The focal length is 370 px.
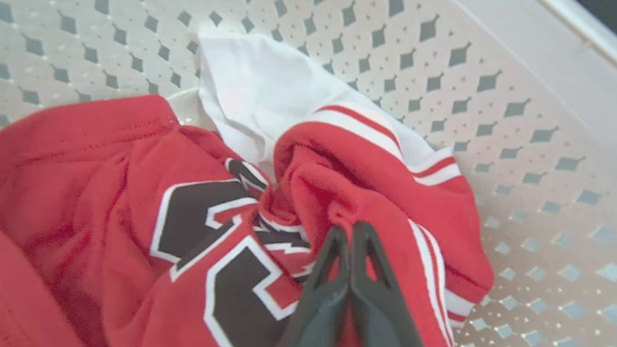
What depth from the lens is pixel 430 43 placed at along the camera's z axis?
0.117 metres

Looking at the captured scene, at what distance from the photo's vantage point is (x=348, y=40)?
0.443ft

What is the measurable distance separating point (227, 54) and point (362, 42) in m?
0.058

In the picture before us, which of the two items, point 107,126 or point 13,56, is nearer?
point 13,56

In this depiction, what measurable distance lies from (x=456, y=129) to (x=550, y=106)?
32mm

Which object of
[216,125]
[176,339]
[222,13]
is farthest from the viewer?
[216,125]

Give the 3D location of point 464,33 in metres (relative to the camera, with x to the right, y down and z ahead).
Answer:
(0.046, -0.041, 0.109)

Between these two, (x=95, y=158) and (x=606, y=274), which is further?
(x=95, y=158)

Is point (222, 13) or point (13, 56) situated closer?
point (13, 56)

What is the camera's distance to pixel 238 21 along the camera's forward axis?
0.489 ft

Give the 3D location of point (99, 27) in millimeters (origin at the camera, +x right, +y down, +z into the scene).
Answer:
(-72, -50, 140)

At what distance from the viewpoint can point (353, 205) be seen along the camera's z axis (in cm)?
10.8

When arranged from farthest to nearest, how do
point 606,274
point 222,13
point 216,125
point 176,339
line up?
1. point 216,125
2. point 222,13
3. point 176,339
4. point 606,274

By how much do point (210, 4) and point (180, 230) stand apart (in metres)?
0.084

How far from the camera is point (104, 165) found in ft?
0.514

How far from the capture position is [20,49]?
0.416 ft

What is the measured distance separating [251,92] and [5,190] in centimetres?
10.0

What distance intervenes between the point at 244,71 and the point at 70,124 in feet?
0.232

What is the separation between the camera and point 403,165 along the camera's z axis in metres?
0.126

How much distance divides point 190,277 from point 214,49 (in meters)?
0.090

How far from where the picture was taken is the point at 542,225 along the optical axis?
11.7 centimetres

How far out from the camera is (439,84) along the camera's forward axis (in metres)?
0.123

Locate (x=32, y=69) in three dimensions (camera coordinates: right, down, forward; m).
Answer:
(-0.092, -0.035, 0.134)
